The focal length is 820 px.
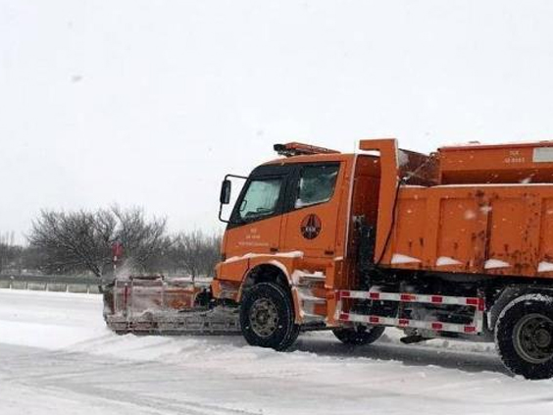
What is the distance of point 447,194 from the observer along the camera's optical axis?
9760 millimetres

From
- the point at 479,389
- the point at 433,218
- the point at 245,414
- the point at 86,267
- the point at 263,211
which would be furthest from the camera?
the point at 86,267

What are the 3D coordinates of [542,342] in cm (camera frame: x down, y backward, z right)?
(152, -899, 299)

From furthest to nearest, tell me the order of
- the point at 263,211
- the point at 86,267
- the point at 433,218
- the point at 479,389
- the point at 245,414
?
1. the point at 86,267
2. the point at 263,211
3. the point at 433,218
4. the point at 479,389
5. the point at 245,414

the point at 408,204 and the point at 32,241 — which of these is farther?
the point at 32,241

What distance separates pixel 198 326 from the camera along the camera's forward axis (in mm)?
12813

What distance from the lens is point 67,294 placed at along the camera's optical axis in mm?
31214

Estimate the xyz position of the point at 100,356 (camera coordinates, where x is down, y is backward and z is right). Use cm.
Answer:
(196, -1082, -230)

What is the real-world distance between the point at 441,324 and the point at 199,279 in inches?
191

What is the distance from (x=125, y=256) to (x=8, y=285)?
5.32 m

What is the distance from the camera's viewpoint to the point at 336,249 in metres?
10.8

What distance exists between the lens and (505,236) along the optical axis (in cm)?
918

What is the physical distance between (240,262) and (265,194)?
1.04m

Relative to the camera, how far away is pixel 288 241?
37.3 feet

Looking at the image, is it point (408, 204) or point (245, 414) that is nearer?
point (245, 414)

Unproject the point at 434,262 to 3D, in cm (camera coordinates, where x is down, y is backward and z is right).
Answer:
(67, -982, 193)

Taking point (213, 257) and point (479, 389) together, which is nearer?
point (479, 389)

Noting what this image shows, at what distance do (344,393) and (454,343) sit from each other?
5526mm

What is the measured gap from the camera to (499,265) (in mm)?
9238

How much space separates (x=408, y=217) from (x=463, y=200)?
81 centimetres

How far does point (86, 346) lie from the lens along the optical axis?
11.8 meters

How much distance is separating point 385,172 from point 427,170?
673mm

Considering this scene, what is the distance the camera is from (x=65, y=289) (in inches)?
1360
